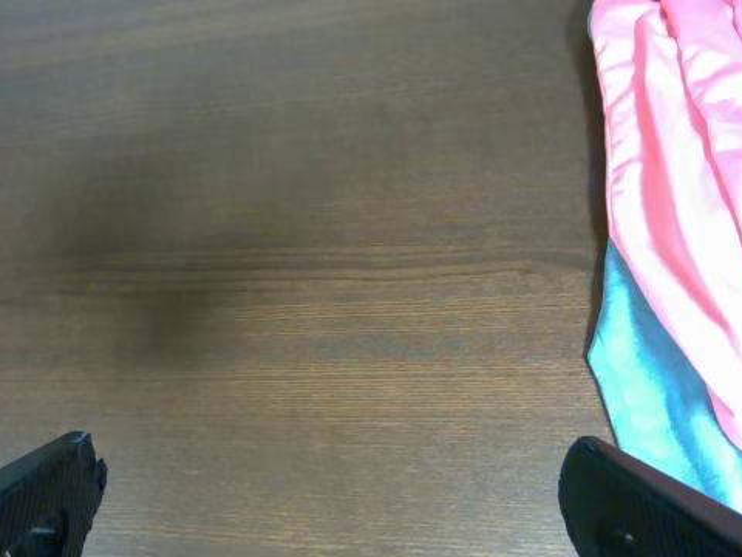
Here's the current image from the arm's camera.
Operator: Is the cloth at pixel (x=713, y=64) positioned less than 20 cm from the arm's fingertips? (yes/no)
Robot: no
